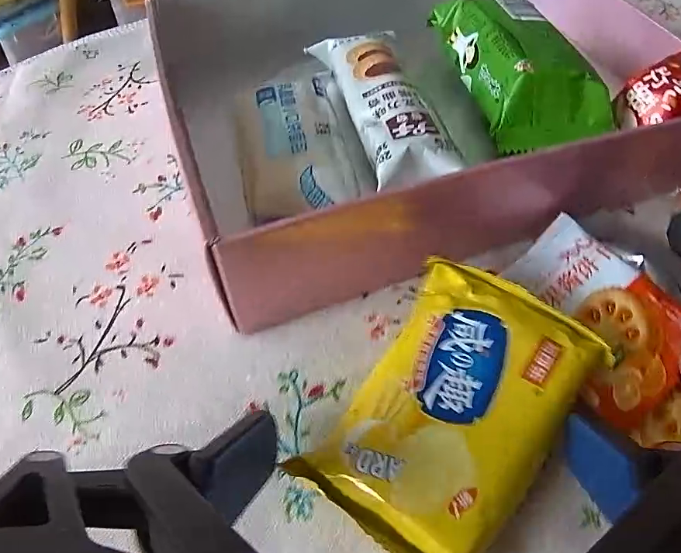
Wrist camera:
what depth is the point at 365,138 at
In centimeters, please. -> Roughly 21.7 centimetres.
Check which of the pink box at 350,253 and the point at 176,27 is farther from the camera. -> The point at 176,27.
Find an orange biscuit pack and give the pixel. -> 630,347
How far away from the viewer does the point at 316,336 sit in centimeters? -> Roughly 19.1 centimetres.
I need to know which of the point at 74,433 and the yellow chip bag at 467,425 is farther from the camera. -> The point at 74,433.
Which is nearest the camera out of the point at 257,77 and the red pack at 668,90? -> The red pack at 668,90.
